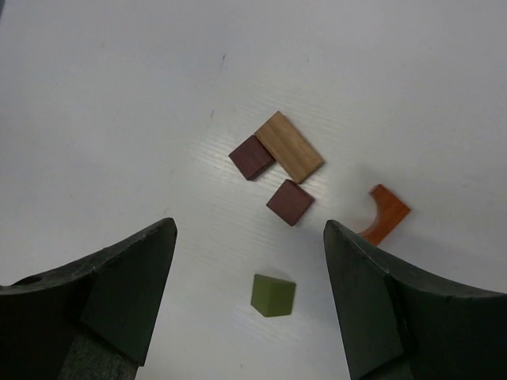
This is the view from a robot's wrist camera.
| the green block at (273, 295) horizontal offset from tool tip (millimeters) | 17 right |
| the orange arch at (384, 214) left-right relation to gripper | right |
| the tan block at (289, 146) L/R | right |
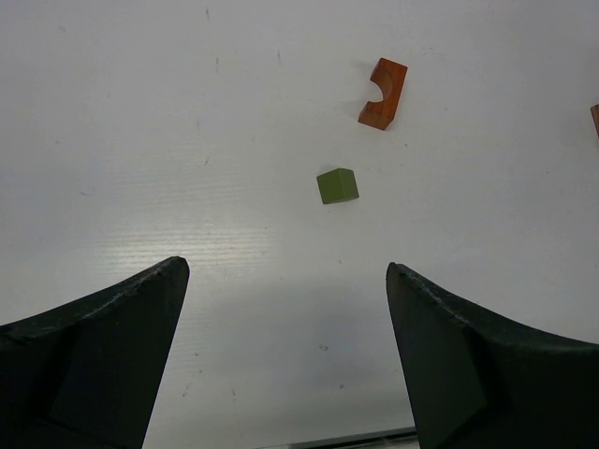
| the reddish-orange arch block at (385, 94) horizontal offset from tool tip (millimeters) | 93 right |
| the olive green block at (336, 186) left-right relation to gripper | right |
